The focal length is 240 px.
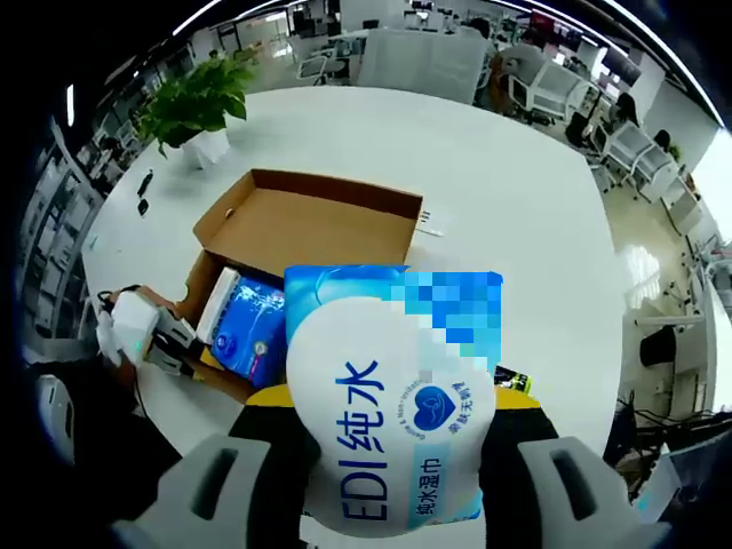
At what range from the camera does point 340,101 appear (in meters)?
0.651

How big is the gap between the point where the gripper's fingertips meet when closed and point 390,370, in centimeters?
5.9

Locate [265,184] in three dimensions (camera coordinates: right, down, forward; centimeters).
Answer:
(-20.2, -16.3, 35.7)

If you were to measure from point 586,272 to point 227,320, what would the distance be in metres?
0.644

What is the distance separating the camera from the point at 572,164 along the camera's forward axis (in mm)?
529

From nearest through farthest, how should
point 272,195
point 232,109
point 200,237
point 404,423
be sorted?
point 404,423, point 200,237, point 272,195, point 232,109

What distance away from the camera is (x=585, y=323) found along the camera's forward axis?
1.069ft

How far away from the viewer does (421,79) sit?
26.52 inches

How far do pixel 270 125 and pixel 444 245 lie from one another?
26.85 inches

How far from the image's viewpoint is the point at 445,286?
0.088 metres

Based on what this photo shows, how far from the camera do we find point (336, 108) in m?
0.625

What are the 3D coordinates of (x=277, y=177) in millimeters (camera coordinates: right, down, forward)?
(-174, -167, 343)

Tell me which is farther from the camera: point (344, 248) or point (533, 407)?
point (344, 248)

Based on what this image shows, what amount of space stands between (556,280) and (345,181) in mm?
400

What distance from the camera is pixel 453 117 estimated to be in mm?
592

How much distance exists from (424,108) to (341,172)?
0.408 metres

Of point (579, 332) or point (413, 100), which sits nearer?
point (579, 332)

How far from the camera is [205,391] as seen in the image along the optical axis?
0.288 m

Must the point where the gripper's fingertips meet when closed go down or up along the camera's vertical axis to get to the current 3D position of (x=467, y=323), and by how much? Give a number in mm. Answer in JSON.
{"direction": "up", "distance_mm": 40}

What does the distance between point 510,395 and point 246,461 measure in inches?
3.95

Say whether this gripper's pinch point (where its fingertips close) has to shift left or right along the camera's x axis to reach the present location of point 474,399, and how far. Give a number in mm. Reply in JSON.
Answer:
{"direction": "right", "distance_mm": 20}

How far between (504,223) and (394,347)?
0.429 m

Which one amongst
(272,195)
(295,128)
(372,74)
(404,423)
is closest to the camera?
(404,423)

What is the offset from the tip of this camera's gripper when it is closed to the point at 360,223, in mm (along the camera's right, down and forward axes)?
(-42, -132, 196)

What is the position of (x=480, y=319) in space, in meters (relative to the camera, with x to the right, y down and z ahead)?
(0.037, 0.015, 0.085)

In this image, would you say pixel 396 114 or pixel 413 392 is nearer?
pixel 413 392

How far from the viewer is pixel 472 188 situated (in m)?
0.453
